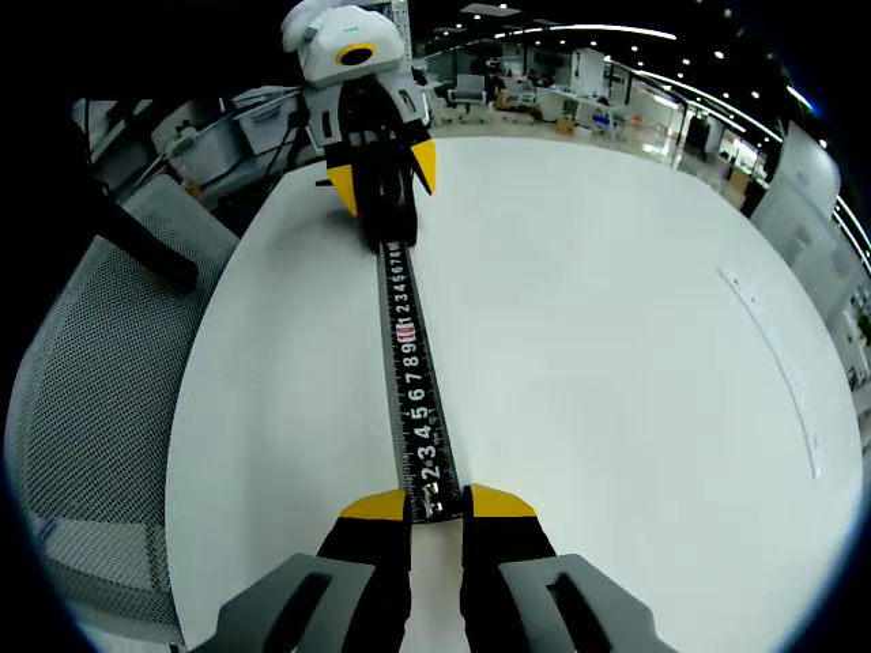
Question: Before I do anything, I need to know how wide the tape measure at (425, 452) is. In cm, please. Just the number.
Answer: 2.5

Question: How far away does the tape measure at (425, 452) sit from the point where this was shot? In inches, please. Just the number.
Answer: 4.9

